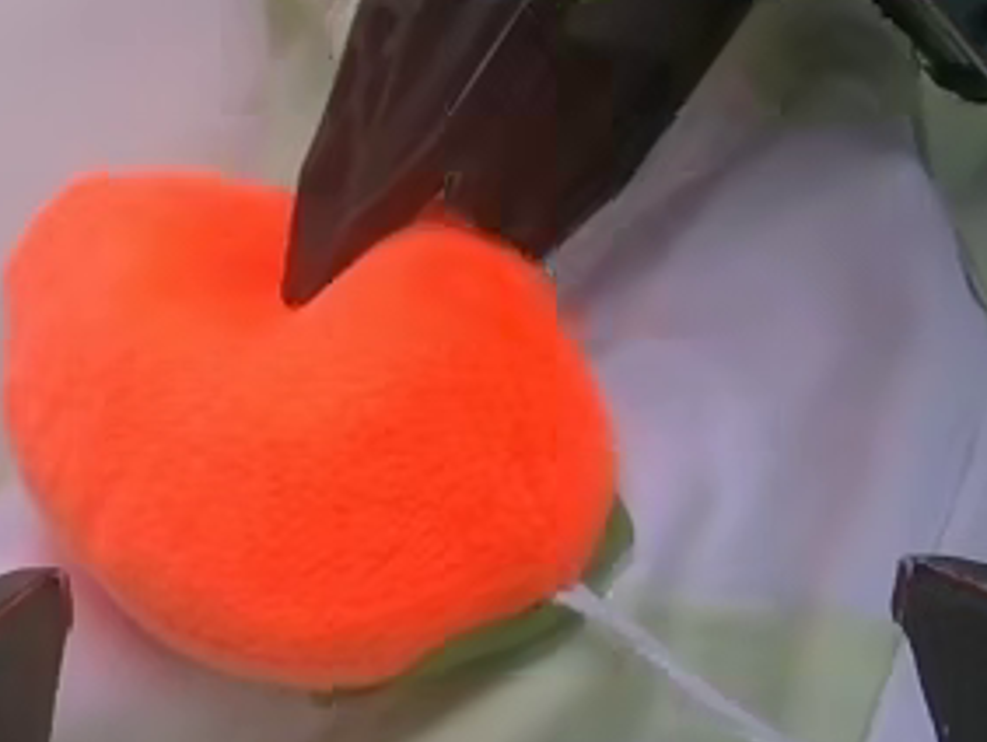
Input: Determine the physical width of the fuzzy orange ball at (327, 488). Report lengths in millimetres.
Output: 48 mm
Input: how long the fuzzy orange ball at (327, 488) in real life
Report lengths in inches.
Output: 3.0 in
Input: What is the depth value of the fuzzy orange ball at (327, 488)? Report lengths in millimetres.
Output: 156 mm
